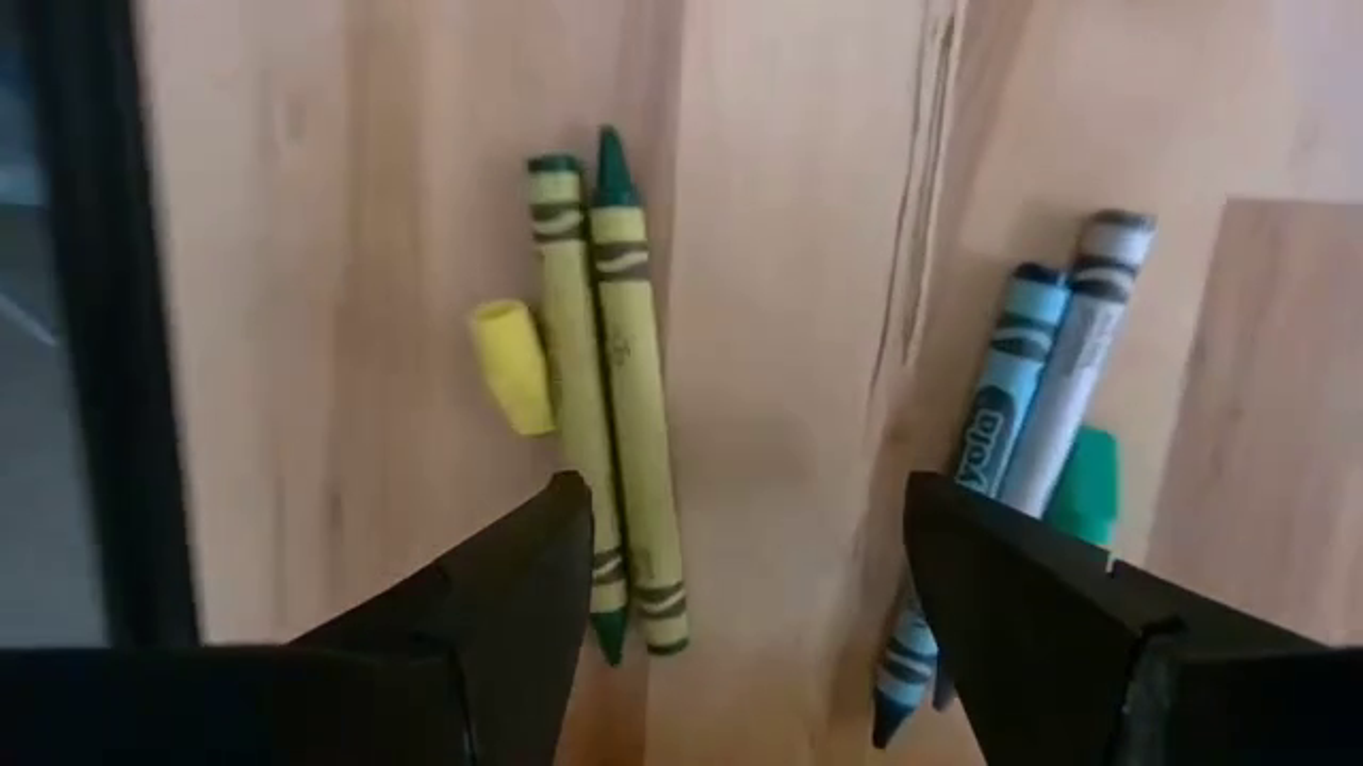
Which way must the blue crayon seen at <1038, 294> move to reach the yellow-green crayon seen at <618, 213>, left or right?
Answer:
left
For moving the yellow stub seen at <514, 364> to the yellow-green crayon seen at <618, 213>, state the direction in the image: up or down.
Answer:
up
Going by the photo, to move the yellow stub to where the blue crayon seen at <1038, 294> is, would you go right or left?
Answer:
right
